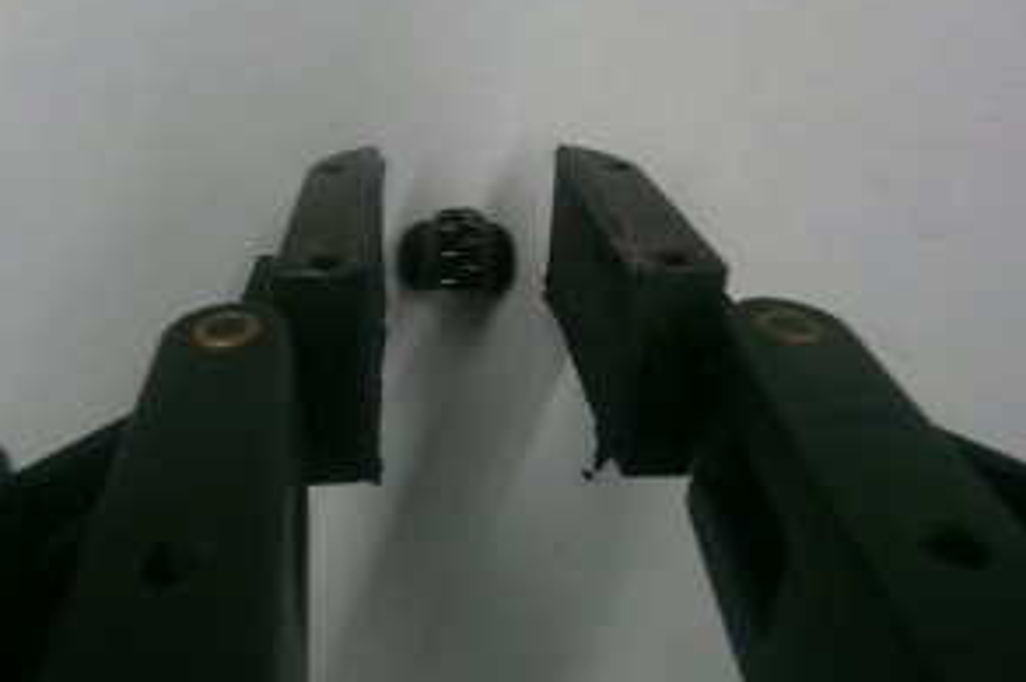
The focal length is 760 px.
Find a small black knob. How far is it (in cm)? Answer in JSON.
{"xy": [456, 257], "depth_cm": 10.8}
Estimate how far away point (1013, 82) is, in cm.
11.6
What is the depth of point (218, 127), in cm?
11.4
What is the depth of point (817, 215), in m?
0.113
